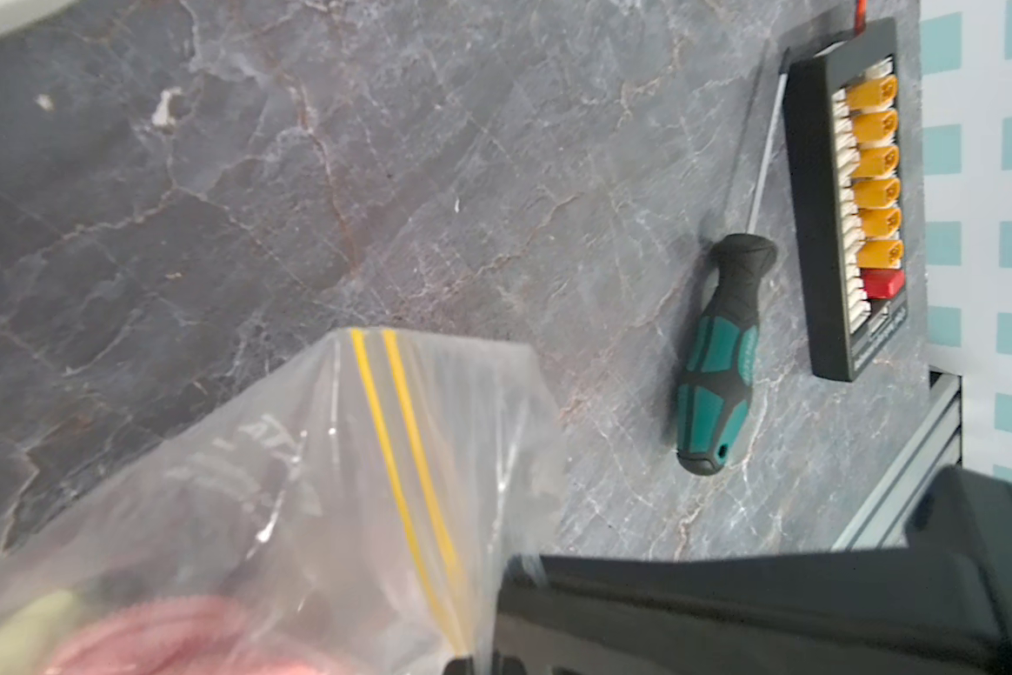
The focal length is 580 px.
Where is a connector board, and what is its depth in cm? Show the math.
Location: (843, 87)
Edge pixels: (838, 43), (853, 378)
Span in pixels = sqrt((853 - 838)^2 + (378 - 43)^2) = 335 px
Actual span ≈ 14.1 cm
Depth = focal length * actual span / span in pixels = 580 * 14.1 / 335 = 24.4 cm
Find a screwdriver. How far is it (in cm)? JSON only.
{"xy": [715, 384], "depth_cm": 21.4}
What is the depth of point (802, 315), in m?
0.28
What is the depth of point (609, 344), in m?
0.20
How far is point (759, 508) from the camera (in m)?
0.28
